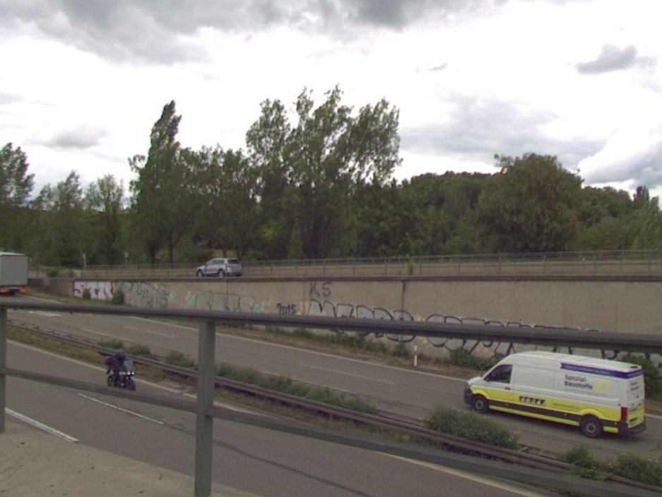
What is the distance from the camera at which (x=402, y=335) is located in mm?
41124

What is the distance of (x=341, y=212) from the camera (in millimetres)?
62801

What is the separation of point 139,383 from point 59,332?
18018mm

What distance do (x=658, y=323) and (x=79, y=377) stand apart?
26.4 m

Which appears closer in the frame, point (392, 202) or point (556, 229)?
point (556, 229)

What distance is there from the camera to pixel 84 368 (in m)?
31.0

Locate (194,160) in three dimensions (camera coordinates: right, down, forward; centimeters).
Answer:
(-1268, -788, 6476)

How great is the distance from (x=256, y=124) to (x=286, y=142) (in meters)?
3.35

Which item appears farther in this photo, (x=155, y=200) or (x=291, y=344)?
(x=155, y=200)

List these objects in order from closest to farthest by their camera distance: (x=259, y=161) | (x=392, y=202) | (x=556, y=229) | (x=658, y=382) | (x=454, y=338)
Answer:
(x=658, y=382) → (x=454, y=338) → (x=556, y=229) → (x=392, y=202) → (x=259, y=161)

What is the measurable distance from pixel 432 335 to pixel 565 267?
8.96 metres

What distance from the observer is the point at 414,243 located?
53.6 metres

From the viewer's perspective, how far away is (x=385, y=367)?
1503 inches

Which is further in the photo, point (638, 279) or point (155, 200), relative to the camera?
point (155, 200)

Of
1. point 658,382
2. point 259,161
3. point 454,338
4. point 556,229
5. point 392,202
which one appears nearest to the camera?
point 658,382

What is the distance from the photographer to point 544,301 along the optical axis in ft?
116

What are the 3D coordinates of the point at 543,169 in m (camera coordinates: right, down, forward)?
(14.00, -5.09, 46.55)

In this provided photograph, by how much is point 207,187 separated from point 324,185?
1086 cm

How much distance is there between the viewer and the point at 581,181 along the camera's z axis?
4547 cm

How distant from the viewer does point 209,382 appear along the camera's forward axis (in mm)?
29718

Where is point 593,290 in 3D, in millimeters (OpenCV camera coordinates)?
(12501, 1949, 33657)

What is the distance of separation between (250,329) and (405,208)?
15.3m

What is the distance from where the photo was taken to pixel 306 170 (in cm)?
6095
